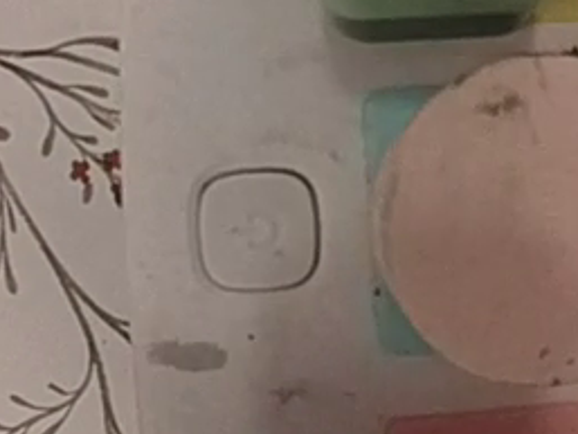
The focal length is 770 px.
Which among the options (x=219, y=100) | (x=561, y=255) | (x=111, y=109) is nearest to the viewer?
(x=561, y=255)

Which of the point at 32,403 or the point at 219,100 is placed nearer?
the point at 219,100

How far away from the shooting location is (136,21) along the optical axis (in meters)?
0.098

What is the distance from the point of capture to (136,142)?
0.098 meters

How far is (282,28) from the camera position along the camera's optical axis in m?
0.096

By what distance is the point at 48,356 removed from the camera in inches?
5.14

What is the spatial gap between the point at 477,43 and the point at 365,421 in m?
0.049

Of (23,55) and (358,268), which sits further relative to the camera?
(23,55)

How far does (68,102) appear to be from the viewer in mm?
131

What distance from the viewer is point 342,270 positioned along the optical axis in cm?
9.4

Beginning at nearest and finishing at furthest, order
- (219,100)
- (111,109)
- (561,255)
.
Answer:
(561,255), (219,100), (111,109)

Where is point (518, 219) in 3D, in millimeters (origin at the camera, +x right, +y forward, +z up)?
(23, 76, 0)

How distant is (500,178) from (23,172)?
0.290 feet

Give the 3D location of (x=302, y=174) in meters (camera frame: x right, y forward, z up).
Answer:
(0.002, 0.095, 0.005)

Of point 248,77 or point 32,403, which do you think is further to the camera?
point 32,403

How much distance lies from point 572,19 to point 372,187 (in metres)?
0.034

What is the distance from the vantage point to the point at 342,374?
0.307 ft

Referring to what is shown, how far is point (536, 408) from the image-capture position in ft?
0.299

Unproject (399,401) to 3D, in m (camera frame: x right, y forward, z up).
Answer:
(0.013, 0.093, -0.023)

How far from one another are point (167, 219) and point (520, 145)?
0.045m

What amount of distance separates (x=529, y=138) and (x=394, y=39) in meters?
0.025

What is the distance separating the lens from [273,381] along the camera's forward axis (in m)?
0.095

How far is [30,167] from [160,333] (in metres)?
0.051
